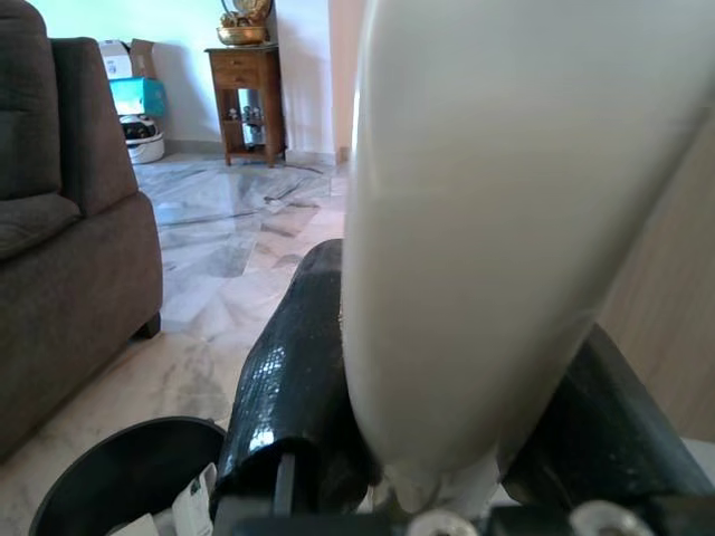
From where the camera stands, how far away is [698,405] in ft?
3.125

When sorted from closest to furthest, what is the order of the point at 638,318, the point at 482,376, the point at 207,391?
1. the point at 482,376
2. the point at 638,318
3. the point at 207,391

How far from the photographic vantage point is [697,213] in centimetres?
79.0

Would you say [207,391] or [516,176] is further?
[207,391]

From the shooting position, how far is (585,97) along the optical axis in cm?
5.4

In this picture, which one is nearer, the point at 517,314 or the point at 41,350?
the point at 517,314

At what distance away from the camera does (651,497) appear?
7.4 cm

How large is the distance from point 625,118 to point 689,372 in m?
1.107

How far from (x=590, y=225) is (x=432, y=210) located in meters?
0.021

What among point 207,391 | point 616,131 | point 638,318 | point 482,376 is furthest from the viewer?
point 207,391

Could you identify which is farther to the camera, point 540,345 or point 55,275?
point 55,275

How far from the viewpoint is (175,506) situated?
0.765m

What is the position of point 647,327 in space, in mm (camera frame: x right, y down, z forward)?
(579, 126, 902)

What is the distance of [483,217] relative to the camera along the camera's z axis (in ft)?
0.206

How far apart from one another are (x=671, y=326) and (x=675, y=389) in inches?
6.25

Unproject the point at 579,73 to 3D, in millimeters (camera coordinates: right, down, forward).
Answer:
(27, -23, 54)

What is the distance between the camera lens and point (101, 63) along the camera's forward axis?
100.9cm

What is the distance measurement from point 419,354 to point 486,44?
0.048m

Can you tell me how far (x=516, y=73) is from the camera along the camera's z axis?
55mm

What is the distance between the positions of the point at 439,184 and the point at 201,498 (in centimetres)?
81.9

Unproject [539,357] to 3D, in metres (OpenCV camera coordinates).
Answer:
(0.030, 0.016, 0.076)

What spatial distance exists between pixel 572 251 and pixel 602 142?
15 millimetres

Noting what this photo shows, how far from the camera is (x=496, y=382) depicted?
78mm
